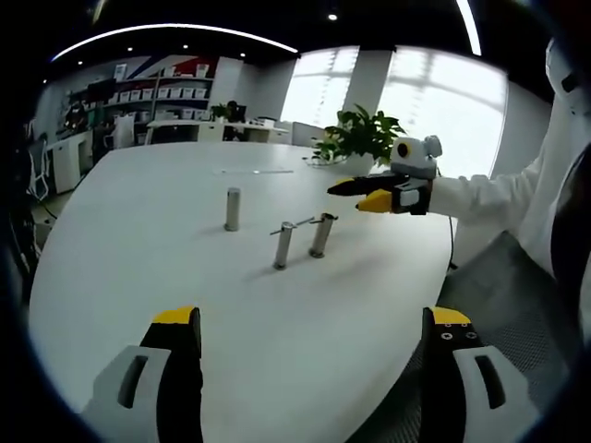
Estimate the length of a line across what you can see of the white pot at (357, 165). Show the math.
Physical size ≈ 16.1 cm
Opposite edges: (342, 166), (374, 164)
Apparent size = sqrt((374 - 342)^2 + (166 - 164)^2) = 32 px
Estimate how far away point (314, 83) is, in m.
3.216
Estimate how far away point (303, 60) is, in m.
3.284
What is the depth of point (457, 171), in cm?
180.1
